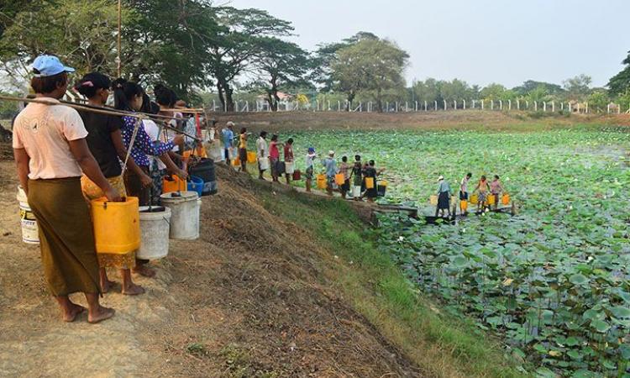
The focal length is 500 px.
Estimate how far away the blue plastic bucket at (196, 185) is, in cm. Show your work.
Edge pixels: (187, 181), (203, 189)
Actual size: about 18.7 cm
Size in pixels = sqrt((203 - 187)^2 + (189 - 181)^2) = 18 px
Depth = focal length * actual size / size in pixels = 500 * 18.7 / 18 = 519.4 cm
